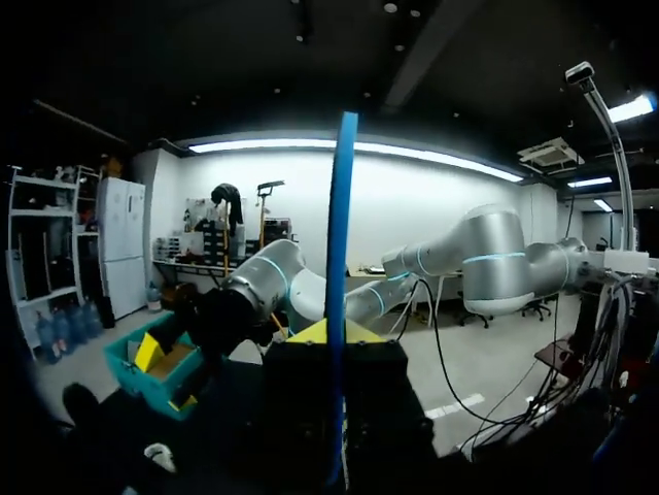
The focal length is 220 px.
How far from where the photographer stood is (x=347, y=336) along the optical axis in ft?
0.307

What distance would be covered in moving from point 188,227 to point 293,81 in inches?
114.85

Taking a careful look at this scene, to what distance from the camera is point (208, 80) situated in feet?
6.840

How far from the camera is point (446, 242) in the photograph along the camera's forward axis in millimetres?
350

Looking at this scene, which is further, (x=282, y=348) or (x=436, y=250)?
(x=436, y=250)

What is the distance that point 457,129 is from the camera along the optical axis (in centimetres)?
290.4

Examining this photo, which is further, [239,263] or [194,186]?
[194,186]

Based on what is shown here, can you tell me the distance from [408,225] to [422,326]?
151.7cm

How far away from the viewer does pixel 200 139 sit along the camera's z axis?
109.72 inches

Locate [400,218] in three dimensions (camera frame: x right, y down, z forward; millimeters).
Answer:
(997, -372, 3183)

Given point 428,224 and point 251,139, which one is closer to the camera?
point 251,139

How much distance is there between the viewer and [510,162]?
3024 millimetres

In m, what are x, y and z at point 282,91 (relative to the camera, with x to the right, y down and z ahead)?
(-0.782, -2.283, 2.634)

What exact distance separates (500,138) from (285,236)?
4365 millimetres

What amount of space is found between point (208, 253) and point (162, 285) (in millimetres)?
1353

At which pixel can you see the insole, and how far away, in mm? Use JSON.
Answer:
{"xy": [339, 258], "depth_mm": 88}

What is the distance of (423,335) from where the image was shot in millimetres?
2401

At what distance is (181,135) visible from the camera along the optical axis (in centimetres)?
276.3
